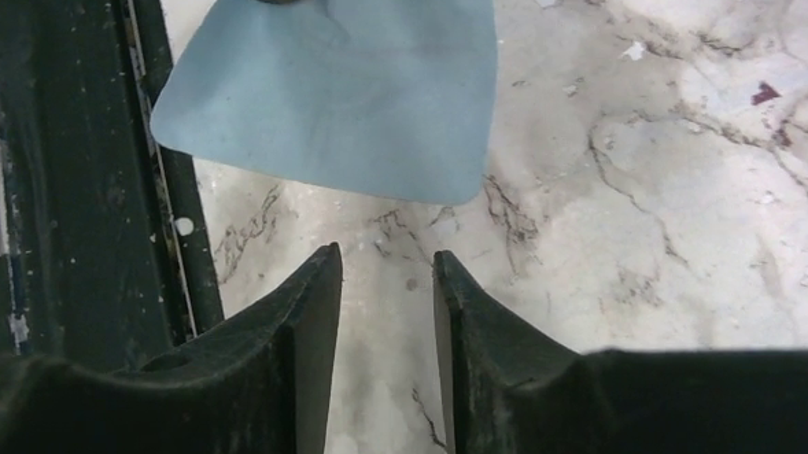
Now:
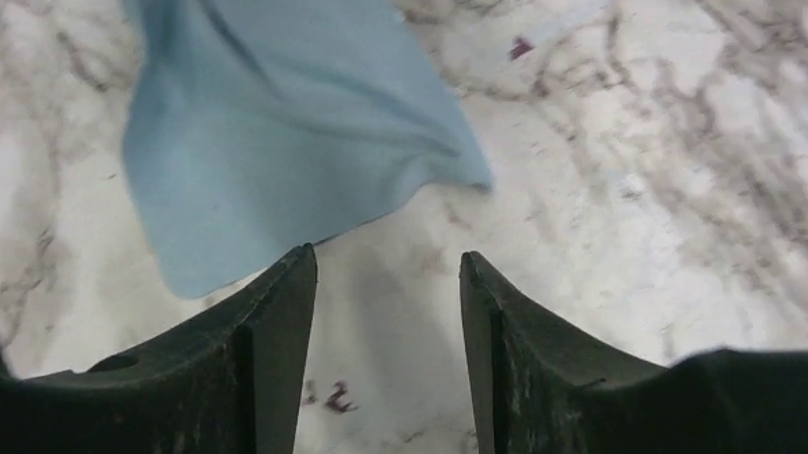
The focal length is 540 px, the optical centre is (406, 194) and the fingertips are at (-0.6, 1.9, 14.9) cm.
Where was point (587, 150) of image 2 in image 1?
out of view
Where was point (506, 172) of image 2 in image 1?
[736, 214]
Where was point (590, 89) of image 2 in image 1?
out of view
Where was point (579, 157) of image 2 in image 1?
out of view
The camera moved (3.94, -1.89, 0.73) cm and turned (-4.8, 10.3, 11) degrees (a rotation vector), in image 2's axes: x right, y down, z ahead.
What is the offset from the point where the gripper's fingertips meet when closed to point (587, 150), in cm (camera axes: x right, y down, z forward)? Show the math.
Same point in image 1: out of view, so can't triangulate
Depth by eye ≈ 18.6 cm
Right of the camera = (x - centre x) × depth / focal length = (587 - 406) × 18.6 / 540 = 6.2 cm
Down from the camera = (y - centre y) × depth / focal length = (150 - 194) × 18.6 / 540 = -1.5 cm
Offset = (right, down, depth) - fingertips = (6.2, -1.5, 18.6) - (-0.6, 1.9, 14.9) = (6.8, -3.4, 3.7) cm
Would closing now pinch that exact spot? no
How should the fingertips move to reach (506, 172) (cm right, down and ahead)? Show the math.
Same point in image 1: (736, 214)
Lens distortion: small
With the camera's turn undone = (736, 214) rotated by (4.8, -10.3, -11) degrees = (610, 120)
Disparity in x = 610 - 506 = 104 px
Pixels from centre = 610 - 406 = 204 px
Depth = (focal length × move right - pixels from centre × move ahead) / disparity = (540 × 3.94 - 204 × 0.73) / 104 = (2127.6 - 148.92) / 104 = 1978.68 / 104 = 19.0 cm
Right of the camera = (x - centre x) × depth / focal length = (506 - 406) × 19.0 / 540 = 3.5 cm
Down from the camera = (y - centre y) × depth / focal length = (172 - 194) × 19.0 / 540 = -0.8 cm
Offset = (right, down, depth) - fingertips = (3.5, -0.8, 19.0) - (-0.6, 1.9, 14.9) = (4.1, -2.7, 4.1) cm
Would closing now pinch that exact spot? no
